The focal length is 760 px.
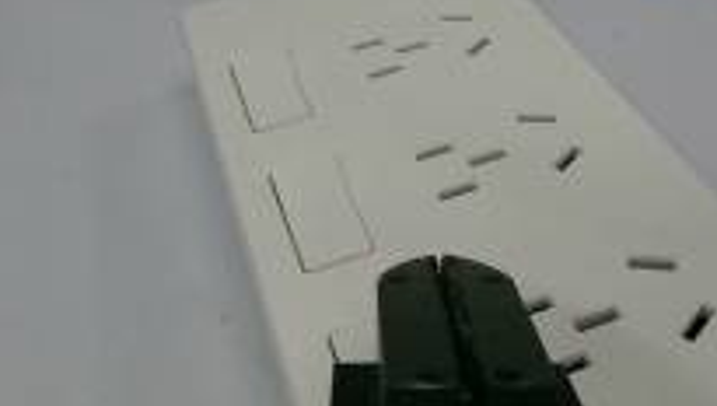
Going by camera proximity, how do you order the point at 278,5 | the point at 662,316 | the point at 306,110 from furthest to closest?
the point at 278,5 > the point at 306,110 > the point at 662,316

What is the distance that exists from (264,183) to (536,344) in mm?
87

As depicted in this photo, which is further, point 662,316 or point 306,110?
point 306,110

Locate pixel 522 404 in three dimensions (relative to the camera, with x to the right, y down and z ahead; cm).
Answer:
(1.6, 2.0, 7.3)

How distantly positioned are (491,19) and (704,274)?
3.49 inches

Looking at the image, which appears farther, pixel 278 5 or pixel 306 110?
pixel 278 5

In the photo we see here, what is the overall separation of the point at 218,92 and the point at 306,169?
39 mm

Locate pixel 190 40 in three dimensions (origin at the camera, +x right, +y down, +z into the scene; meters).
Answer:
(-0.043, -0.041, 0.201)

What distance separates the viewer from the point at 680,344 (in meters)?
0.12

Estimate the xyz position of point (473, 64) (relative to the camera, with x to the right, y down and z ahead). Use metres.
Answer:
(0.026, -0.031, 0.176)

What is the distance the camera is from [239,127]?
171mm

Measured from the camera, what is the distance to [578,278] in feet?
0.42

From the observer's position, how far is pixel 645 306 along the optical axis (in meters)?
0.12

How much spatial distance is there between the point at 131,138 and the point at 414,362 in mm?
157

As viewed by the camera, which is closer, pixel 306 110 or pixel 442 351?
pixel 442 351

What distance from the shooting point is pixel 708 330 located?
11.7 centimetres

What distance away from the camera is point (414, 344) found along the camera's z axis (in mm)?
83

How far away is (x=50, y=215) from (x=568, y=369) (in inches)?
5.50

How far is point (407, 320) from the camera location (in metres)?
0.09

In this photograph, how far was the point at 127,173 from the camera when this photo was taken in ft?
0.68

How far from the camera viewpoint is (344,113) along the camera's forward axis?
0.17 m

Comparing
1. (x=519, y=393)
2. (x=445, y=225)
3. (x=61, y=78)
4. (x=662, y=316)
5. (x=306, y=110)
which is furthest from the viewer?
(x=61, y=78)

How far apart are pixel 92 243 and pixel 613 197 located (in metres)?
0.12
